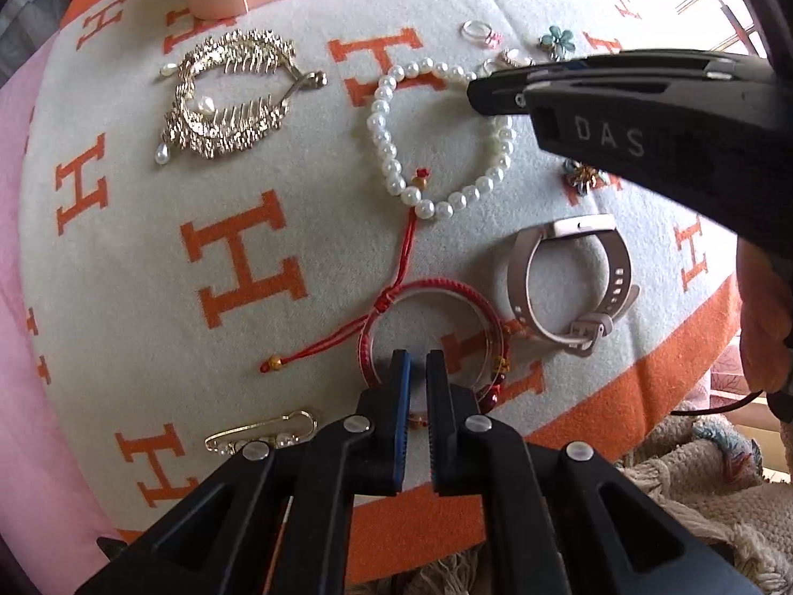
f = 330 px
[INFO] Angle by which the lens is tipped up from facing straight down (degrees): 8
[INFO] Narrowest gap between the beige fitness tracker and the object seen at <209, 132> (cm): 10.6
